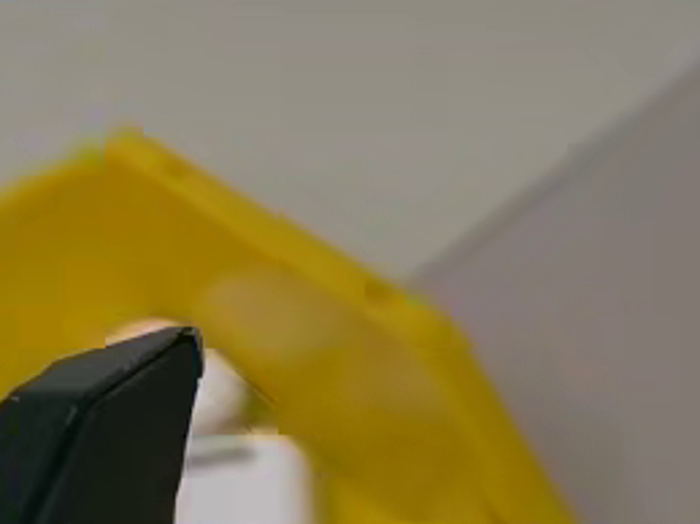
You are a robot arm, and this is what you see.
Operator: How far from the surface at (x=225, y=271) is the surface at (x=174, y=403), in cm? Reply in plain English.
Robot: The Euclidean distance from the surface at (x=174, y=403) to the surface at (x=225, y=271) measures 17.6cm.
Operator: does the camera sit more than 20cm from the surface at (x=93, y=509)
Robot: No
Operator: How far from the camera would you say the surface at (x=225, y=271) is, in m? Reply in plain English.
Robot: The depth of the surface at (x=225, y=271) is 0.273m.
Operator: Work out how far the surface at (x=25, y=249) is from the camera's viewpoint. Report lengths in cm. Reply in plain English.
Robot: The surface at (x=25, y=249) lies at roughly 30.1cm from the camera.
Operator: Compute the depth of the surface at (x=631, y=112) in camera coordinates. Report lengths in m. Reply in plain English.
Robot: The range from the camera to the surface at (x=631, y=112) is 0.408m.
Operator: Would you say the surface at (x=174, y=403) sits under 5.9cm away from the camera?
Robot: No
